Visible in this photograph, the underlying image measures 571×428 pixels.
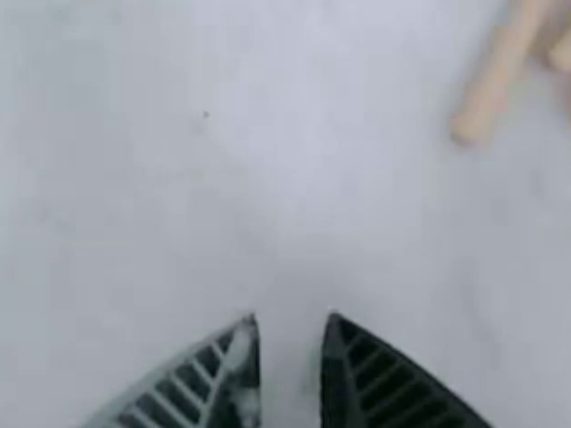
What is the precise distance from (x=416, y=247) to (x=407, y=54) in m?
0.037

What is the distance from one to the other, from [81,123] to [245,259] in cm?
4.6

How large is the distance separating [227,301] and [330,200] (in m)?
0.029

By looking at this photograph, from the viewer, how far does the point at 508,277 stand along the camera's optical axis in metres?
0.154

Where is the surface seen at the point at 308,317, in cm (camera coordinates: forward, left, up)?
(16.3, -0.5, -2.1)

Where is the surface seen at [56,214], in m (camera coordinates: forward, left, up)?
(0.174, 0.049, 0.000)

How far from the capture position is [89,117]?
172 mm

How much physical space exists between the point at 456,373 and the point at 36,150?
9.8 centimetres

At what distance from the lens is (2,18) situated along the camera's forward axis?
176 mm

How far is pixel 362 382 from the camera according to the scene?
0.402 feet

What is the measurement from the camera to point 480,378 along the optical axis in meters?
0.156

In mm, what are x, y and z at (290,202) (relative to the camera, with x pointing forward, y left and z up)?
(163, -1, 2)

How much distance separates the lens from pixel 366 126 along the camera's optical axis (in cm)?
16.0

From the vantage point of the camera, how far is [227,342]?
0.132m

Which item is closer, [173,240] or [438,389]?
[438,389]

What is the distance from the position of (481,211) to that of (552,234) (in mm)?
13

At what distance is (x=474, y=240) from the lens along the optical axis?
0.155 meters

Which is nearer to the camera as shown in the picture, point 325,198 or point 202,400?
point 202,400

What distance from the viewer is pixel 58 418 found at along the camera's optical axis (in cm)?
17.5

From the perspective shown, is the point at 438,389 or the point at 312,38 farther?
the point at 312,38
